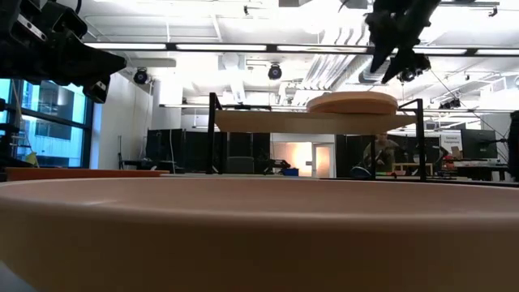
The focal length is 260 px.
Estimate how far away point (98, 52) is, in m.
0.366
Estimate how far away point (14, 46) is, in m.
0.296
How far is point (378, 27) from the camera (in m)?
0.593
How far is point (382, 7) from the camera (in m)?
0.615
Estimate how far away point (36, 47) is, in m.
0.329
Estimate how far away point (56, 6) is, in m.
0.371
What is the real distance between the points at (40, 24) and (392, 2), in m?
0.654
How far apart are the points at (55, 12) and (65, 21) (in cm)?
1.6
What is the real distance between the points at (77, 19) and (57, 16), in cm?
3.3
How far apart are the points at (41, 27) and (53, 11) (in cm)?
3.0
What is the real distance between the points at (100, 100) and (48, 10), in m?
0.136
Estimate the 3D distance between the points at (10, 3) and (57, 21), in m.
0.085
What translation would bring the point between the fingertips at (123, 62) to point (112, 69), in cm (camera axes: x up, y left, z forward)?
-1.1, 1.6, -0.1
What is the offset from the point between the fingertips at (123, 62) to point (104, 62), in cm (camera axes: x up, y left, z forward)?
-0.3, 2.1, -1.1
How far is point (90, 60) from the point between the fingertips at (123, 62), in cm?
4.1
